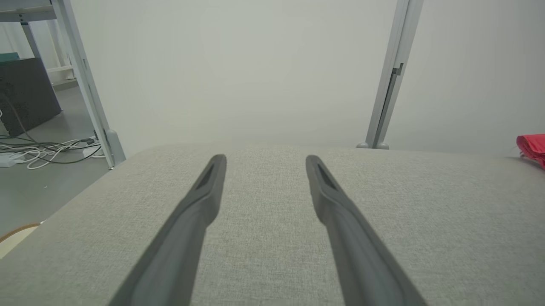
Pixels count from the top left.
Along the viewing direction, how far away is point [363, 35]? Round it.

about 59cm

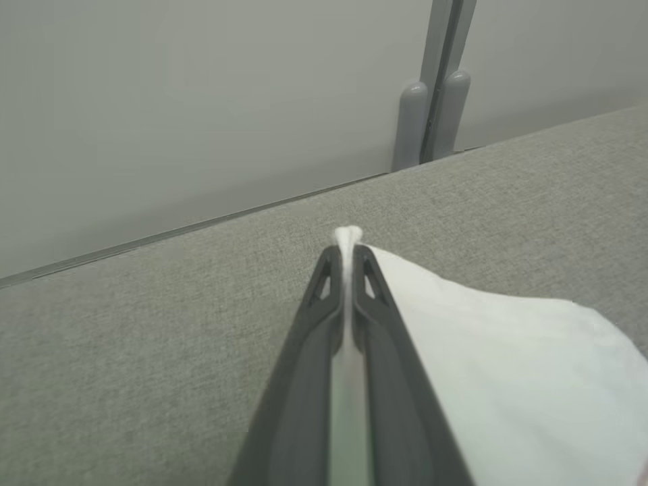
Along the viewing direction, how far away is the plain pale grey wall at [126, 101]? Round it.

about 35cm

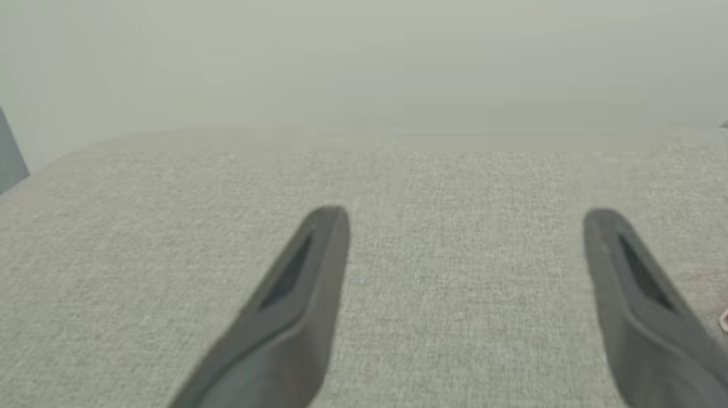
Along the viewing direction, how far away is point [86, 318]? Round it.

about 30cm

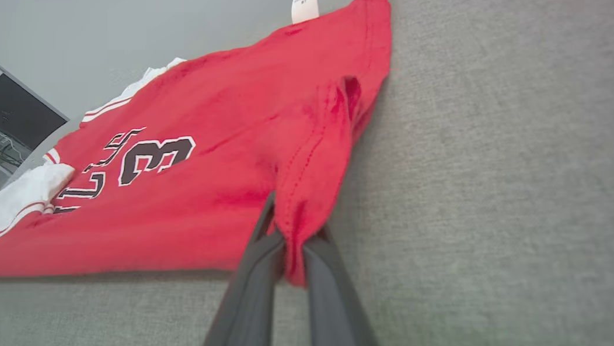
Along the viewing direction, how far away is the garment at [202, 149]? Round it.

about 20cm

